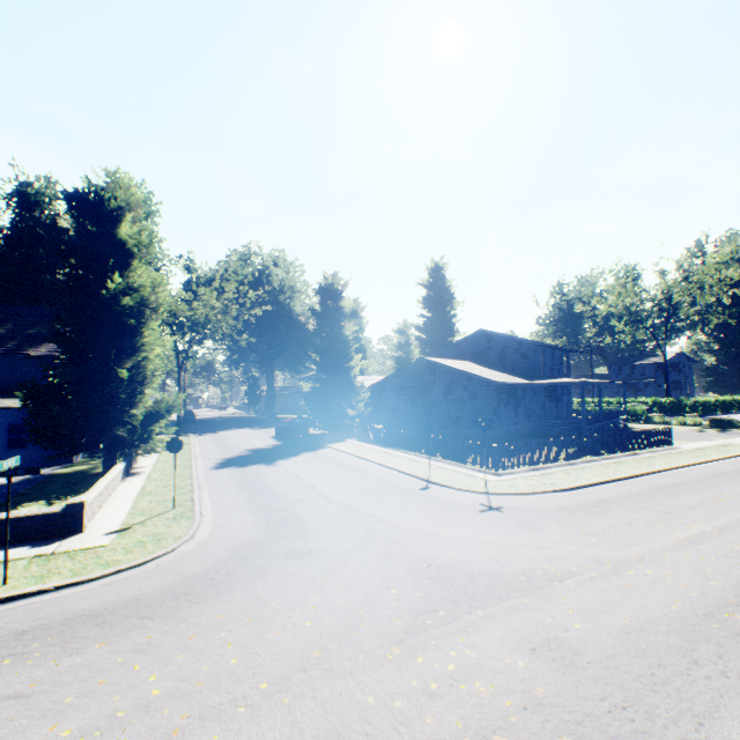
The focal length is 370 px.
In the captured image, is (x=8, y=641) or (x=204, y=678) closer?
(x=204, y=678)

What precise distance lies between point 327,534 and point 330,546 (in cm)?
78

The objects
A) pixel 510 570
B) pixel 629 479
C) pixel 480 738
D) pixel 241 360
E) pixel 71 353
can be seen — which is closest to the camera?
pixel 480 738

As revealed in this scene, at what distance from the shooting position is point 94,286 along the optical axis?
57.4 ft

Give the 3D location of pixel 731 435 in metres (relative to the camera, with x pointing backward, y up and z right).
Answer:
(-28.66, -5.06, 27.98)

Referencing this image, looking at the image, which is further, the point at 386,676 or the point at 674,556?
the point at 674,556

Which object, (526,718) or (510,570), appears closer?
(526,718)

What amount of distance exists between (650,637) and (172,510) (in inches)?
492

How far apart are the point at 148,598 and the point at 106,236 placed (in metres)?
18.7

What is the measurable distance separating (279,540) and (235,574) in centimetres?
184

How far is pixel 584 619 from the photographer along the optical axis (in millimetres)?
6039

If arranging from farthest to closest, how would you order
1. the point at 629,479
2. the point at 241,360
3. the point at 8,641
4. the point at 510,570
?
the point at 241,360, the point at 629,479, the point at 510,570, the point at 8,641

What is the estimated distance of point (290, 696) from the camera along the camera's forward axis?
15.1ft

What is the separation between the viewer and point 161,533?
10016mm

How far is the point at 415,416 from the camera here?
31.1 meters

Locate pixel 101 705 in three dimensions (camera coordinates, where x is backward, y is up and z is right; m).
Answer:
(-4.51, -4.09, -3.28)

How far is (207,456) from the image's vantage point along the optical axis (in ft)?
78.6

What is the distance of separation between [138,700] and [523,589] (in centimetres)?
625

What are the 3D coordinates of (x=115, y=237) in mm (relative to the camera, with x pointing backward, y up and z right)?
(-18969, 6787, -13071)

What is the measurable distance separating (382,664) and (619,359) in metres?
91.9

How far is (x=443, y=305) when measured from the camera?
2333 inches

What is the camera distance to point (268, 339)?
61688 mm

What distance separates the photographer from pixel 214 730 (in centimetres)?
416
